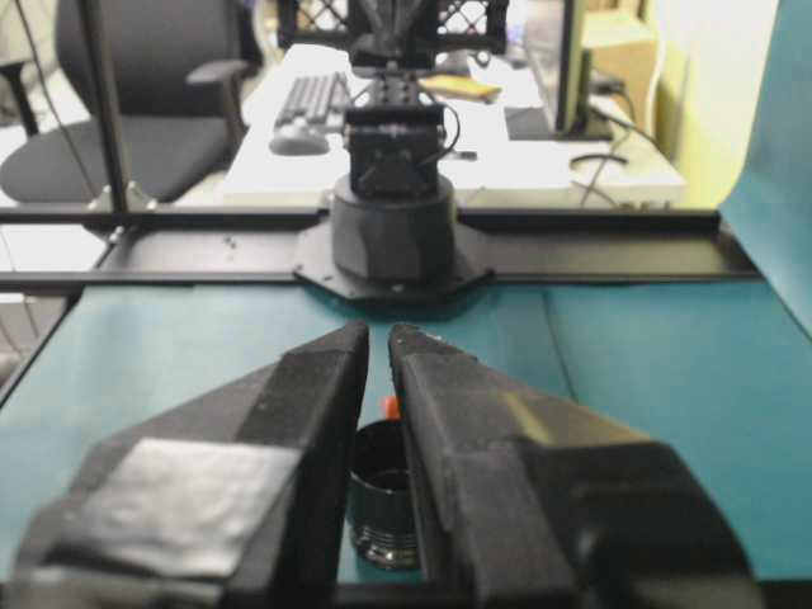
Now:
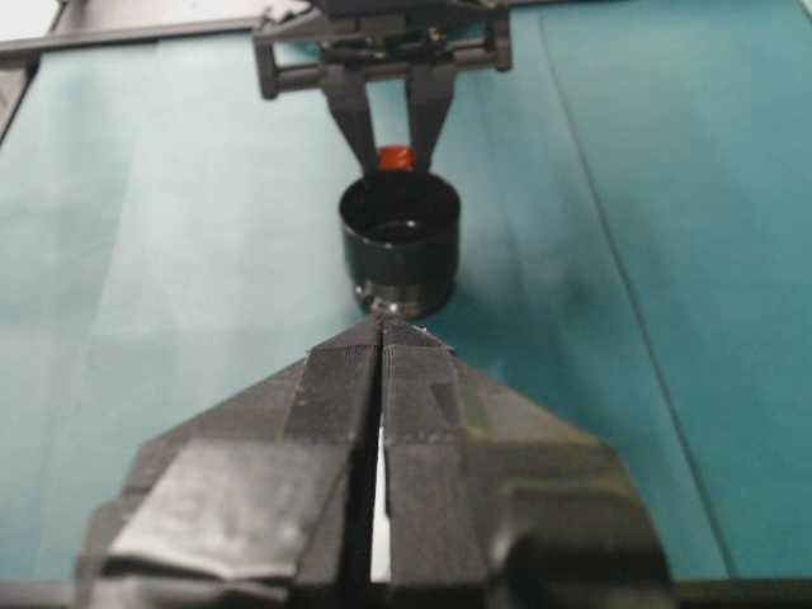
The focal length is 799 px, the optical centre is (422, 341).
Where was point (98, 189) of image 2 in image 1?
[120, 412]
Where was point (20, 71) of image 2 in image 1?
[62, 300]
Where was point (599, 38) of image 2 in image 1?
[602, 314]
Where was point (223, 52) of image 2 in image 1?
[253, 300]
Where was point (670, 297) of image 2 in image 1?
hidden
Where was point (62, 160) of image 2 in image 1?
[90, 382]
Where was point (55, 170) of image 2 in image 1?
[81, 391]
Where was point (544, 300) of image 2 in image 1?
hidden
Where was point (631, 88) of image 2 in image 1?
[632, 359]
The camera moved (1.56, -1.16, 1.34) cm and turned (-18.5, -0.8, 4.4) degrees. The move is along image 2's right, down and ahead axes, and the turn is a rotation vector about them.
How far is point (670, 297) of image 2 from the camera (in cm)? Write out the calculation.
Same point in image 1: hidden, so can't triangulate
Estimated depth ≈ 49.7 cm
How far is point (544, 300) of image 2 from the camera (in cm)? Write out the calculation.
Same point in image 1: hidden, so can't triangulate
Estimated depth ≈ 50.0 cm
